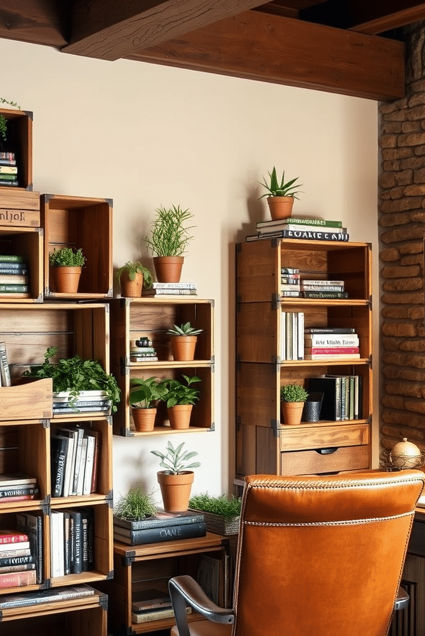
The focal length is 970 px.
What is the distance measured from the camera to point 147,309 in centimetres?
420

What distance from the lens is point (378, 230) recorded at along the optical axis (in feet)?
16.2

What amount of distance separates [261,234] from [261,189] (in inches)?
11.4

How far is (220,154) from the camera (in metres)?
4.46

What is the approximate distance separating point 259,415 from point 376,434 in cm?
83

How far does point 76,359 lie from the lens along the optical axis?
368 centimetres

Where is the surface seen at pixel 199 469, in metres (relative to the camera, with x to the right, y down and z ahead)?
(-0.06, 0.69, 4.36)

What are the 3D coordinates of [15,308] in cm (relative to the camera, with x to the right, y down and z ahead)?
(-71, -3, 352)

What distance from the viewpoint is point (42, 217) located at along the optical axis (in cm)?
370

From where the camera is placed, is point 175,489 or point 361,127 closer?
point 175,489

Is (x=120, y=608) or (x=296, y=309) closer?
(x=120, y=608)

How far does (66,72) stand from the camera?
159 inches

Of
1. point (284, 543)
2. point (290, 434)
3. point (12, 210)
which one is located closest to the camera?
point (284, 543)

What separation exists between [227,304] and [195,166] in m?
0.64

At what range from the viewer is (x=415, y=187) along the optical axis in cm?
472

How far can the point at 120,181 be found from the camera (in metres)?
4.16

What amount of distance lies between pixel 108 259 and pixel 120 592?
132 centimetres

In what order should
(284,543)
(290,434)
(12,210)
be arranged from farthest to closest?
(290,434) > (12,210) > (284,543)

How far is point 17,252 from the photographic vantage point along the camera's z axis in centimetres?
374

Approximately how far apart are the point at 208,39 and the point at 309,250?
42.4 inches

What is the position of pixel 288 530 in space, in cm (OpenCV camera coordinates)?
(21, 57, 259)

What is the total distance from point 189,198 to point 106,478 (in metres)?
1.38

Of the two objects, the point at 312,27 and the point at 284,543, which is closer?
the point at 284,543
